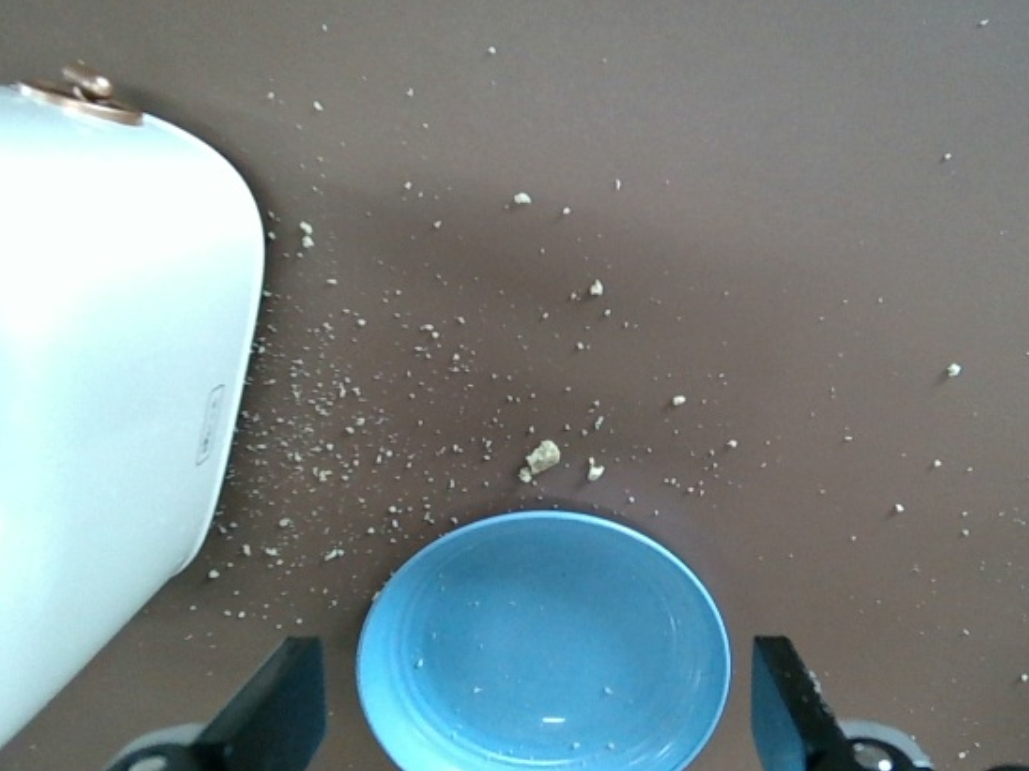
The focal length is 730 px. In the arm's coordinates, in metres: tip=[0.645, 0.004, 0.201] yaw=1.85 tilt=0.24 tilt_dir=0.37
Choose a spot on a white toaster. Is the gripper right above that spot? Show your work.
White toaster: pixel (119, 227)
Going straight down, the gripper lands at: (555, 370)
Offset right in the image ≈ -0.129 m
Offset up in the image ≈ 0.087 m
Image right, in the arm's axes = (cos(yaw), sin(yaw)) = (cos(1.85), sin(1.85)) = (-0.276, 0.961)
Image up, in the arm's axes = (-sin(yaw), cos(yaw)) = (-0.961, -0.276)
Move = offset right × image right + offset up × image up = -0.129 × (-0.276, 0.961) + 0.087 × (-0.961, -0.276) = (-0.048, -0.148) m
Goal = tip + move = (0.645, 0.004) + (-0.048, -0.148) = (0.597, -0.144) m
Length of the move = √((-0.048)² + (-0.148)²) = 0.156 m
Lined up (within 0.02 m)? 0.156 ≥ 0.02, so no
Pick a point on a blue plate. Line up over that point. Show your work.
Blue plate: pixel (545, 655)
Going straight down, the gripper lands at: (555, 370)
Offset right in the image ≈ -0.010 m
Offset up in the image ≈ -0.163 m
Image right, in the arm's axes = (cos(yaw), sin(yaw)) = (cos(1.85), sin(1.85)) = (-0.276, 0.961)
Image up, in the arm's axes = (-sin(yaw), cos(yaw)) = (-0.961, -0.276)
Move = offset right × image right + offset up × image up = -0.010 × (-0.276, 0.961) + (-0.163) × (-0.961, -0.276) = (0.159, 0.035) m
Goal = tip + move = (0.645, 0.004) + (0.159, 0.035) = (0.804, 0.039) m
Length of the move = √(0.159² + 0.035²) = 0.163 m
Lined up before the move (within 0.02 m)? 0.163 ≥ 0.02, so no
